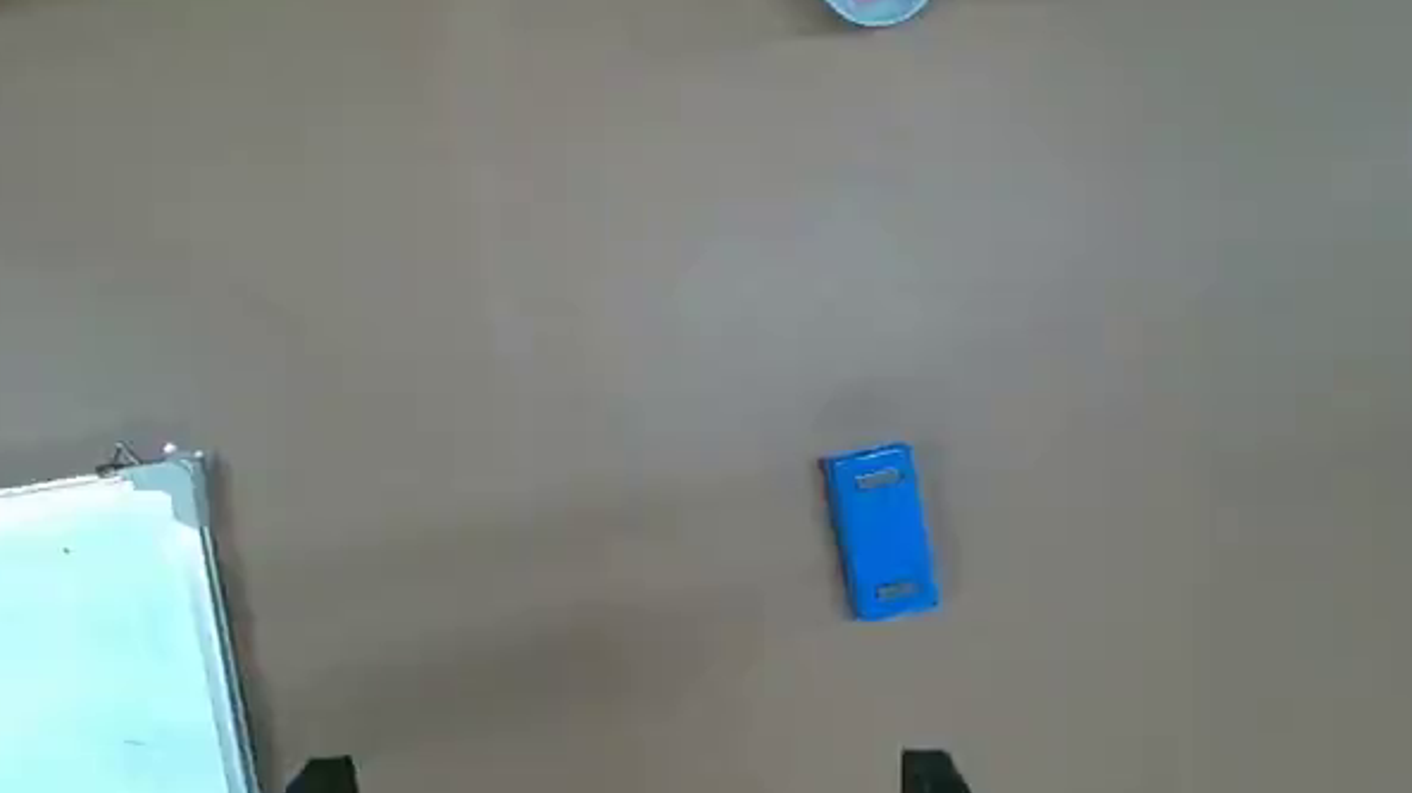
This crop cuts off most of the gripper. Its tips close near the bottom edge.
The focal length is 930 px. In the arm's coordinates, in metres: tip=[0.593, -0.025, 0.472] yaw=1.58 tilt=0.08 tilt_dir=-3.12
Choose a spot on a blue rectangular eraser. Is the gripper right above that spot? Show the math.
Blue rectangular eraser: pixel (872, 484)
Spot straight below the gripper: (679, 494)
Gap right in the image ~ 0.123 m
Gap up in the image ~ 0.009 m
Image right, in the arm's axes = (cos(yaw), sin(yaw)) = (cos(1.58), sin(1.58)) = (-0.009, 1.000)
Image up, in the arm's axes = (-sin(yaw), cos(yaw)) = (-1.000, -0.009)
Move = gap right * image right + gap up * image up = 0.123 * (-0.009, 1.000) + 0.009 * (-1.000, -0.009) = (-0.010, 0.123) m
New position = tip + move = (0.593, -0.025) + (-0.010, 0.123) = (0.583, 0.098) m
Distance to move = sqrt((-0.010)**2 + 0.123**2) = 0.123 m
Lined up (within 0.02 m)? 0.123 >= 0.02, so no
